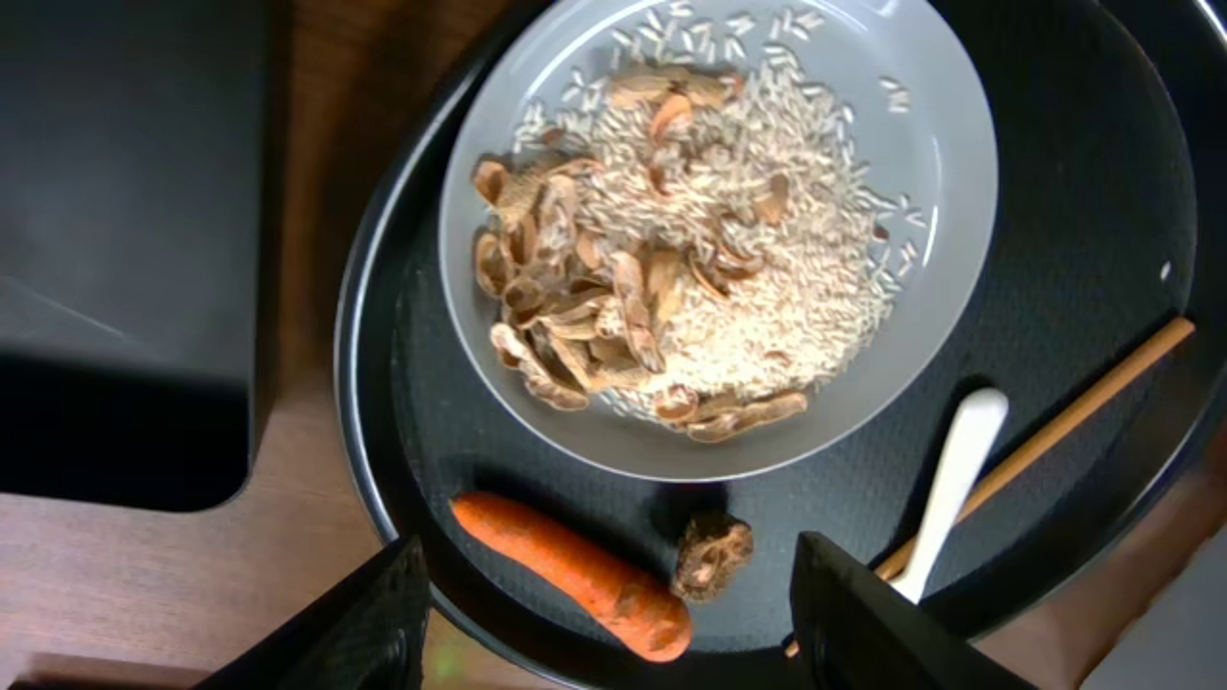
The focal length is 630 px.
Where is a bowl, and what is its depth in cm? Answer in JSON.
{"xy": [879, 48], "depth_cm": 19.5}
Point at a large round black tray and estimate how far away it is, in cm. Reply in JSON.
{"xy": [1105, 85], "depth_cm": 21.5}
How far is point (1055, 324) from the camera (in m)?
0.259
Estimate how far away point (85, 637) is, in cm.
28.5
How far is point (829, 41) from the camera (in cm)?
19.5
